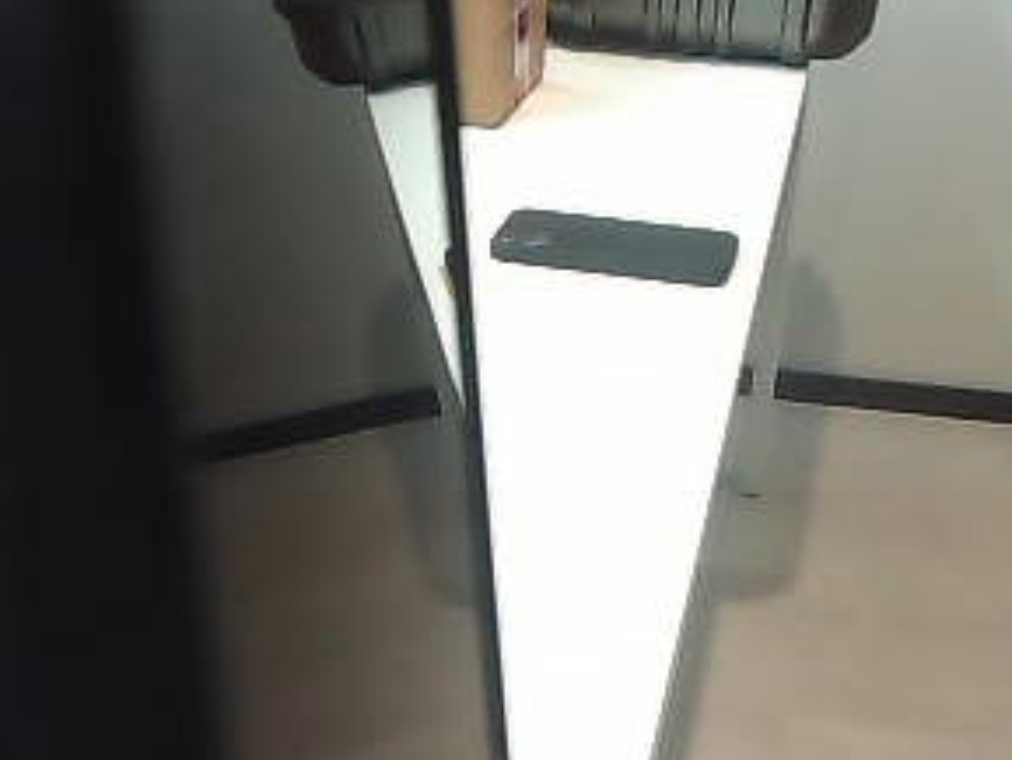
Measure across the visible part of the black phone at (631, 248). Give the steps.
Real span ≈ 16.3 cm
Opposite edges: (499, 233), (732, 260)
Span in the image = √((732 − 499)² + (260 − 233)²) = 235 px
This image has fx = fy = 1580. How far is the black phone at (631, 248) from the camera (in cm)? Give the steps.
Distance from the camera = focal length × real span ÷ span in the image = 1580 × 16.3 ÷ 235 = 109.6 cm
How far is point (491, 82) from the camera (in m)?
1.316
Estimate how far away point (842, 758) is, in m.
1.749
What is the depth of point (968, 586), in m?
2.064
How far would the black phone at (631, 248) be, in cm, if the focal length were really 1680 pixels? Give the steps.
Distance from the camera = focal length × real span ÷ span in the image = 1680 × 16.3 ÷ 235 = 116.5 cm
